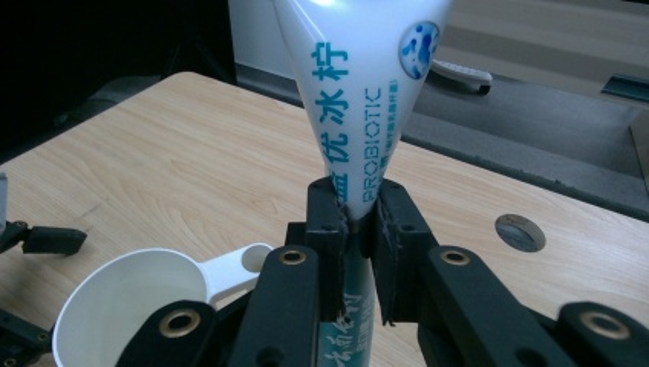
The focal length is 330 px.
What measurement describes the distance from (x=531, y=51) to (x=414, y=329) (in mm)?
1182

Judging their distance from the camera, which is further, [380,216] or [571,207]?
[571,207]

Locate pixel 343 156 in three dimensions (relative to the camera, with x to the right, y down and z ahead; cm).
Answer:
(0.5, -0.6, 8.0)

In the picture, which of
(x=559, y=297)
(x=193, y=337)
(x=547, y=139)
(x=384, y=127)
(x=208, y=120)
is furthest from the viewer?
(x=547, y=139)

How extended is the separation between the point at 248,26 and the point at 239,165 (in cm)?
124.8

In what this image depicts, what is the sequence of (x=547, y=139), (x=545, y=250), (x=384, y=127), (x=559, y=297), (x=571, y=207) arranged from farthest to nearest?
1. (x=547, y=139)
2. (x=571, y=207)
3. (x=545, y=250)
4. (x=559, y=297)
5. (x=384, y=127)

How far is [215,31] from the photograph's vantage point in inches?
54.46

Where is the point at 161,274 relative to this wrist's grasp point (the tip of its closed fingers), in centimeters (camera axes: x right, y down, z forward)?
(-11.1, 5.1, 9.6)

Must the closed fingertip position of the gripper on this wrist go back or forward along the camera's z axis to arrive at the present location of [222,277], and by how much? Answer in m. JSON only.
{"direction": "forward", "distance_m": 0.074}

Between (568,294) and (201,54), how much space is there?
1.479 meters

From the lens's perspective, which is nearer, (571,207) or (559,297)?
(559,297)

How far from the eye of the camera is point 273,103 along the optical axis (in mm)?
505

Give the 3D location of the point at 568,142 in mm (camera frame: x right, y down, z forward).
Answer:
(1079, -177, 1455)

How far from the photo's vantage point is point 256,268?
202 mm

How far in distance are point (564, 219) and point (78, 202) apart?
0.523m

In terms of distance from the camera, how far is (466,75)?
166.4 cm

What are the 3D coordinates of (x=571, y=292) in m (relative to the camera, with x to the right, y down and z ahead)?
(0.223, 0.099, 0.297)

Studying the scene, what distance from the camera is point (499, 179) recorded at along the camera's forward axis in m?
0.400

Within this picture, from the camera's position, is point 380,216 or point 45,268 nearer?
point 380,216

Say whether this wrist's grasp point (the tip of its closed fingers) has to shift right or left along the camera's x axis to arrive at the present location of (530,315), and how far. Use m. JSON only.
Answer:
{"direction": "right", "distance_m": 0.025}

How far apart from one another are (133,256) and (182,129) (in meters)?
0.288

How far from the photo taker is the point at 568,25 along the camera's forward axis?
101.2 cm

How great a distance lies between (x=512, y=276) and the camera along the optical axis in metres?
0.307

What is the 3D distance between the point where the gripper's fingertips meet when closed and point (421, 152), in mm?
344

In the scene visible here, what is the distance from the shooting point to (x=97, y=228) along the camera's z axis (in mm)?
328

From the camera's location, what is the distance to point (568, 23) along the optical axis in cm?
100.8

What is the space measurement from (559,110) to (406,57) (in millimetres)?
1983
